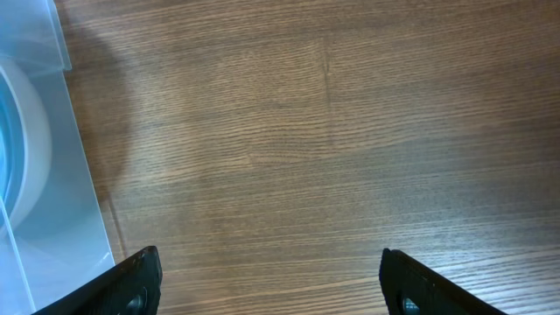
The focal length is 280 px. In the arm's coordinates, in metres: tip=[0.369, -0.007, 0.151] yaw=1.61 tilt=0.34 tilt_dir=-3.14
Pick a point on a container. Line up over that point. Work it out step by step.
Container: pixel (55, 249)
Where the gripper would land: (276, 179)
Error right in the picture ≈ -0.209 m
Error up in the picture ≈ -0.068 m
Picture right, in the arm's axes = (cos(yaw), sin(yaw)) = (cos(1.61), sin(1.61)) = (-0.039, 0.999)
Picture up, in the arm's axes = (-sin(yaw), cos(yaw)) = (-0.999, -0.039)
Move = error right × picture right + error up × picture up = -0.209 × (-0.039, 0.999) + (-0.068) × (-0.999, -0.039) = (0.076, -0.206) m
Goal = tip + move = (0.369, -0.007) + (0.076, -0.206) = (0.445, -0.213) m
Length of the move = √(0.076² + (-0.206)²) = 0.220 m
Lined up before moving (within 0.02 m)? 0.220 ≥ 0.02, so no
